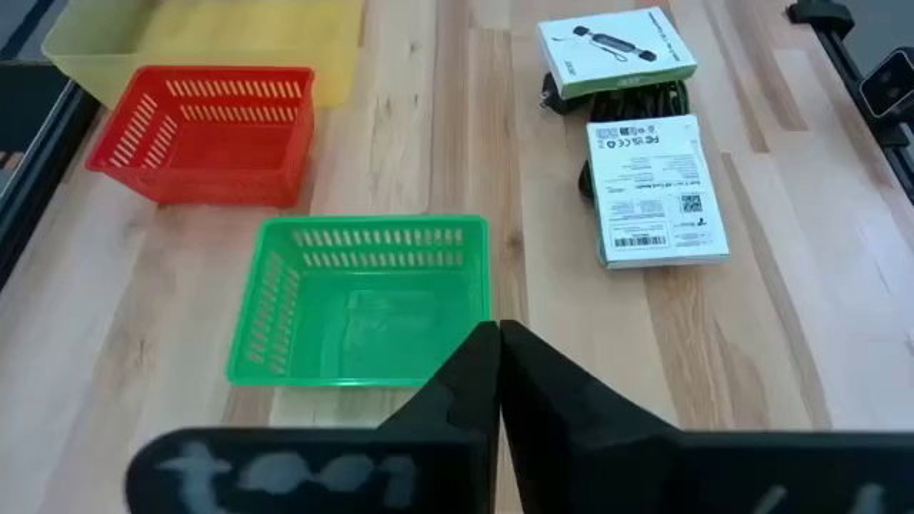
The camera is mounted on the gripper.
Question: Which gripper-frame move puts the fingers right at the red basket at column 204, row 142?
Answer: Left: 24.2 centimetres, up: 1.6 centimetres and forward: 32.8 centimetres

Question: In this image, is the green bin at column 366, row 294 less than 40 centimetres from the tips of the fingers?
Answer: Yes

